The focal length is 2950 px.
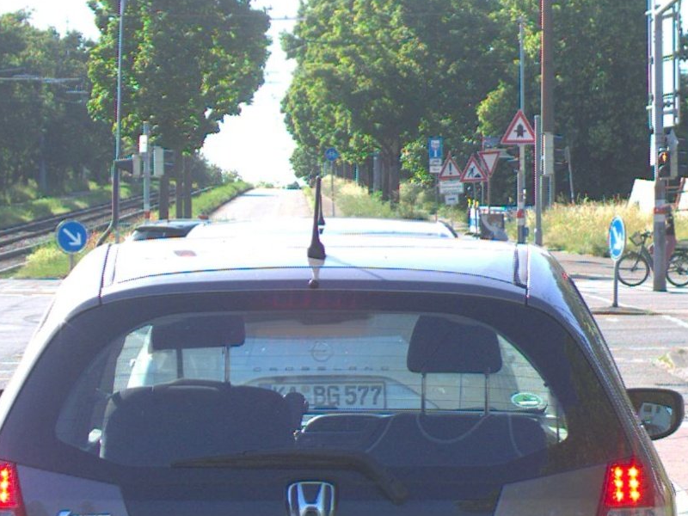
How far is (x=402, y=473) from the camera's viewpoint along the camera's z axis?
7.31 meters

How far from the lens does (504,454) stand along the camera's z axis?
732 cm

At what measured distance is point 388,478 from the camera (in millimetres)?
7336

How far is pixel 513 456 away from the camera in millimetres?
7299

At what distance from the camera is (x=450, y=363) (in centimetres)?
740

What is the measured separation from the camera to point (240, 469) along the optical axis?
7.51 m

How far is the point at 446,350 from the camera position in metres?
7.39
